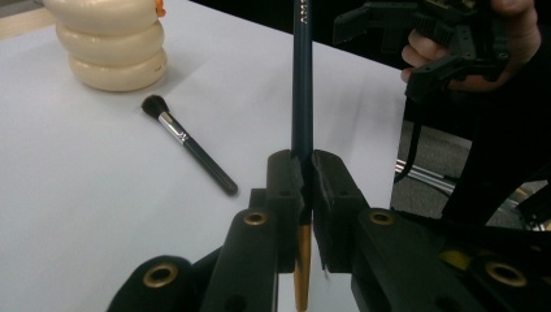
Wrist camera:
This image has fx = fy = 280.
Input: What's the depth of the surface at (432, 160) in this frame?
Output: around 1389 mm
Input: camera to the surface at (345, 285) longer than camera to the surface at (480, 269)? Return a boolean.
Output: true
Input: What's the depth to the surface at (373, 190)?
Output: around 281 mm
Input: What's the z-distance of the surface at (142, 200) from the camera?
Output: around 229 mm
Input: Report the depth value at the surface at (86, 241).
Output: around 199 mm
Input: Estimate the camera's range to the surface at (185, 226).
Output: around 220 mm
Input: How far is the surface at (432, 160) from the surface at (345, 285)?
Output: around 1388 mm
